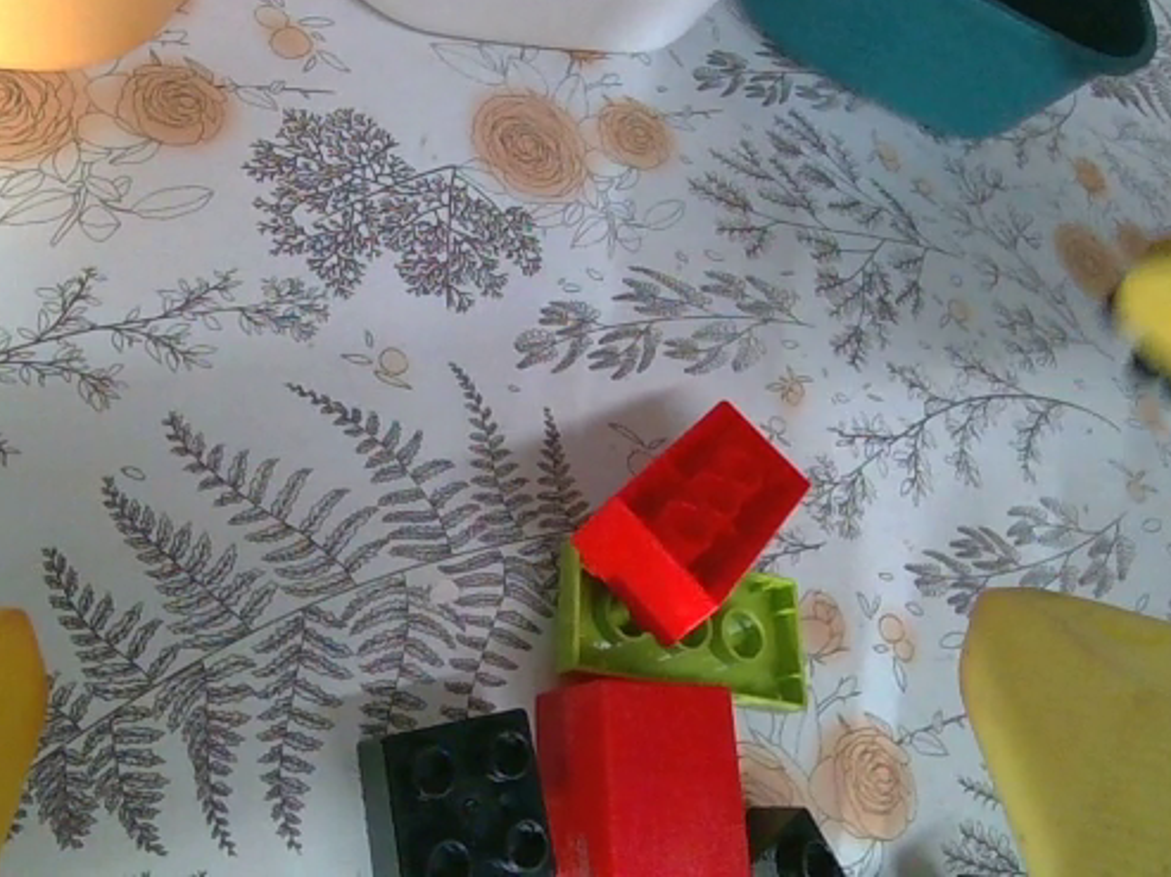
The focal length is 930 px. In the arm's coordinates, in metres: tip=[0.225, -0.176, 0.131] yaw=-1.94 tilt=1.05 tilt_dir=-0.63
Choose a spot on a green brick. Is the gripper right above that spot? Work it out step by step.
Green brick: pixel (732, 640)
Going straight down, the gripper lands at: (266, 752)
Offset right in the image ≈ 0.112 m
Offset up in the image ≈ 0.028 m
Image right, in the arm's axes = (cos(yaw), sin(yaw)) = (cos(-1.94), sin(-1.94)) = (-0.361, -0.933)
Image up, in the arm's axes = (-sin(yaw), cos(yaw)) = (0.933, -0.361)
Move = offset right × image right + offset up × image up = 0.112 × (-0.361, -0.933) + 0.028 × (0.933, -0.361) = (-0.014, -0.115) m
New position = tip + move = (0.225, -0.176) + (-0.014, -0.115) = (0.211, -0.291) m
Distance to move = √((-0.014)² + (-0.115)²) = 0.116 m
Lined up (within 0.02 m)? 0.116 ≥ 0.02, so no
